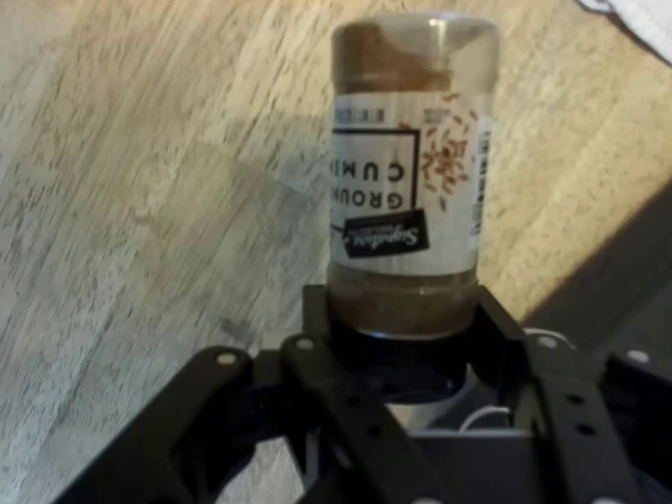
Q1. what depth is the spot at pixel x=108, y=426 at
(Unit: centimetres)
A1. Depth: 28.1 centimetres.

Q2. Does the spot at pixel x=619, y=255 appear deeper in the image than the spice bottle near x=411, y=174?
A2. yep

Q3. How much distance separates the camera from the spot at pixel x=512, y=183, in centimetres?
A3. It's roughly 29.2 centimetres from the lens.

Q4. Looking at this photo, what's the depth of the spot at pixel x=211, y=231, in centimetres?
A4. 25.6 centimetres or so.

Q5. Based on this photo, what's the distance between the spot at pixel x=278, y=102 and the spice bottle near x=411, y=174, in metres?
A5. Looks like 0.132 metres.

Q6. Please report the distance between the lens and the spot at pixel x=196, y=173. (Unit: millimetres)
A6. About 244 millimetres from the camera.

